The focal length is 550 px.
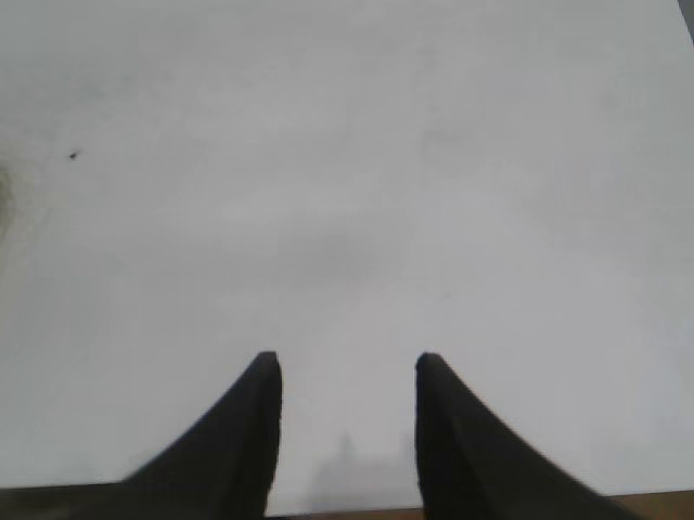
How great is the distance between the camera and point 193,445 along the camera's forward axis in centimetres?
8.2

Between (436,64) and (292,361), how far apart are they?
9.85 inches

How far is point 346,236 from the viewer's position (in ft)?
1.126

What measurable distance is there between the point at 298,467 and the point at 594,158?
10.47 inches

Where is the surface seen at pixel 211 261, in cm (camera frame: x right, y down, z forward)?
(-8.4, 0.8, 33.8)

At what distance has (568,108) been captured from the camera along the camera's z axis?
39.1cm

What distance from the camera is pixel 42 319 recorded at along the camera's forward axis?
0.325 metres

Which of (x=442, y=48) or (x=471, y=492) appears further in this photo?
(x=442, y=48)

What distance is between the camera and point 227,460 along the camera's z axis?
78 mm

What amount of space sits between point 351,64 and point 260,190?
13.2 centimetres

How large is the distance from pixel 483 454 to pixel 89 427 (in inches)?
10.57

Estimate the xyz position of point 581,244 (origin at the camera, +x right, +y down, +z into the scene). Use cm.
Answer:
(13.8, -0.2, 33.4)

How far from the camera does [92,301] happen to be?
12.93 inches

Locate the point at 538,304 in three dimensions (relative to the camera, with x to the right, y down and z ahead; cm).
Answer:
(10.6, 3.2, 31.5)

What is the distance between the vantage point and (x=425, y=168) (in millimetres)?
368

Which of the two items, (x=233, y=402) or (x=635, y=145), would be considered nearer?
(x=233, y=402)

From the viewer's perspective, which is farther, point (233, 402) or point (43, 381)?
point (43, 381)

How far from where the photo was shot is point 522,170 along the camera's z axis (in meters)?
0.364

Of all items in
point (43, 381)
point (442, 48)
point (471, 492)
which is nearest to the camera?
point (471, 492)

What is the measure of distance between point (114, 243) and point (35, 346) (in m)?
0.073

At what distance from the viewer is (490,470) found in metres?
0.077

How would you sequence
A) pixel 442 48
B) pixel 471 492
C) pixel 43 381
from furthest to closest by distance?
pixel 442 48
pixel 43 381
pixel 471 492

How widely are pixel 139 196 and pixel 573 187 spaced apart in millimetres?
280
